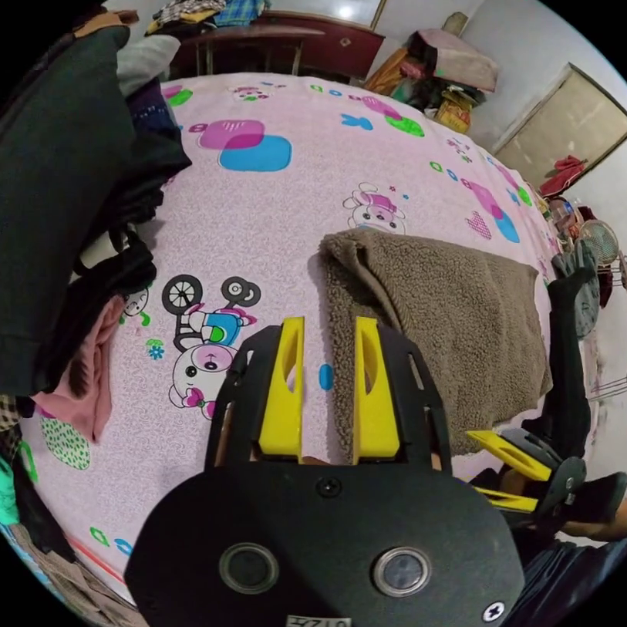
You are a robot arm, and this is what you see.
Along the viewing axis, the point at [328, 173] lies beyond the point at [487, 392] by 0.08 metres.
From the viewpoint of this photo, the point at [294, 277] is 0.27 metres away.
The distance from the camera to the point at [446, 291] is 0.26 metres.
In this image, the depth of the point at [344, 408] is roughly 0.22 metres.
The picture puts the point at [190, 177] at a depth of 0.28 metres.
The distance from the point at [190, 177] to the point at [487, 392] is 0.56 metres.
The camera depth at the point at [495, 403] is 0.25 metres.
